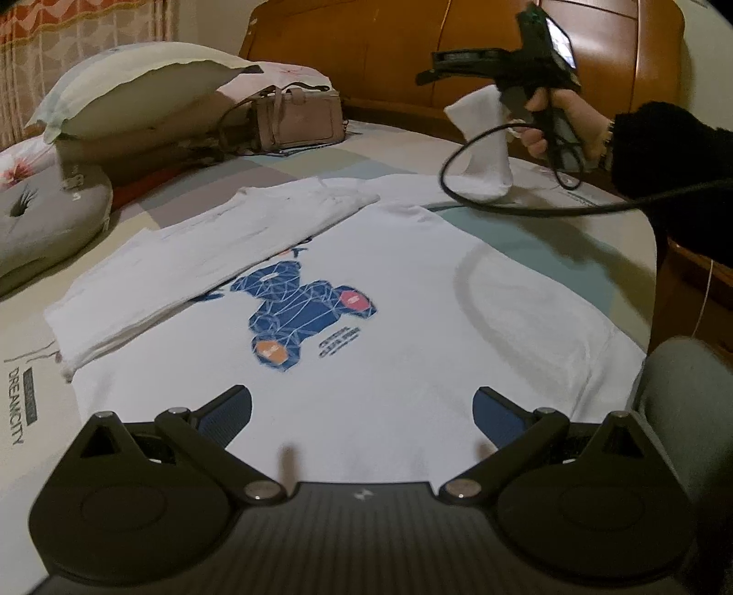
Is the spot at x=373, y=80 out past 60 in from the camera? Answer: no
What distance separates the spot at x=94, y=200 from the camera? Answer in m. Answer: 0.378 m
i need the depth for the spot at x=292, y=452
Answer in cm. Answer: 17.9 cm
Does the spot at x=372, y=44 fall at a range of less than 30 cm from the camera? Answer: no
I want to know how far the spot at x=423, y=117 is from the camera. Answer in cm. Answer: 81.6 cm
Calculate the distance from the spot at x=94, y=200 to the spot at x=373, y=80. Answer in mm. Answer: 863 mm
